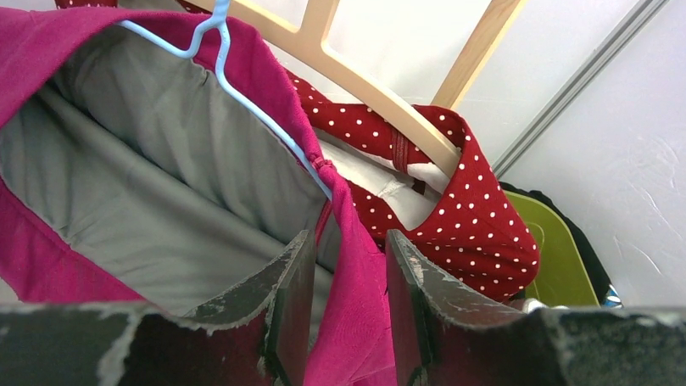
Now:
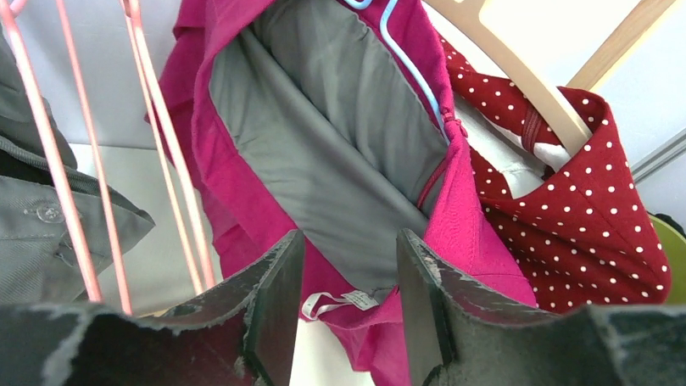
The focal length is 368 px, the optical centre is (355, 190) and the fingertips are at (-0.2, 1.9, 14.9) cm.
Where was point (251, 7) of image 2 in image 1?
[35, 68]
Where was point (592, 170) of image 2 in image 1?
[469, 185]
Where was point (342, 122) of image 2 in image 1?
[202, 181]
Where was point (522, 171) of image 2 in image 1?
[399, 190]
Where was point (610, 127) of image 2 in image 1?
[473, 142]
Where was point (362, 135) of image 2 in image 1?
[230, 192]
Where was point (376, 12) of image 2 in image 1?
[212, 52]
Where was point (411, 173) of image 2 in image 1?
[296, 224]
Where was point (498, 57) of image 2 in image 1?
[349, 85]
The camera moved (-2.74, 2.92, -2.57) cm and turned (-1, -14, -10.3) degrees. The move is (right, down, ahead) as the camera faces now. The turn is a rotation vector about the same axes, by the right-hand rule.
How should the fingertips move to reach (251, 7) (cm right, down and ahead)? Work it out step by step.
In image 1: (35, 68)
Lens distortion: small
Corrected for the turn = (35, 68) rotated by (1, 14, 10.3) degrees = (188, 39)
Shift in x = 188 - 251 = -63 px
Pixels from centre = 188 - 355 = -167 px
Depth = (focal length × move right - pixels from centre × move ahead) / shift = (368 × (-2.74) - (-167) × (-2.57)) / (-63) = (-1008.32 - 429.19) / (-63) = -1437.51 / (-63) = 22.8 cm
Right of the camera = (x - centre x) × depth / focal length = (251 - 355) × 22.8 / 368 = -6.4 cm
Down from the camera = (y - centre y) × depth / focal length = (7 - 190) × 22.8 / 368 = -11.3 cm
Offset = (right, down, depth) - fingertips = (-6.4, -11.3, 22.8) - (-0.2, 1.9, 14.9) = (-6.2, -13.2, 7.9) cm
Between the fingers? no
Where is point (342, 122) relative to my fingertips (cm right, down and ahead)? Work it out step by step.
In image 1: (202, 181)
Lens distortion: small
Corrected for the turn = (202, 181) rotated by (1, 14, 10.3) degrees = (303, 158)
Shift in x = 303 - 342 = -39 px
Pixels from centre = 303 - 355 = -52 px
Depth = (focal length × move right - pixels from centre × move ahead) / shift = (368 × (-2.74) - (-52) × (-2.57)) / (-39) = (-1008.32 - 133.64) / (-39) = -1141.96 / (-39) = 29.3 cm
Right of the camera = (x - centre x) × depth / focal length = (342 - 355) × 29.3 / 368 = -1.0 cm
Down from the camera = (y - centre y) × depth / focal length = (122 - 190) × 29.3 / 368 = -5.4 cm
Offset = (right, down, depth) - fingertips = (-1.0, -5.4, 29.3) - (-0.2, 1.9, 14.9) = (-0.8, -7.3, 14.4) cm
Between the fingers? no
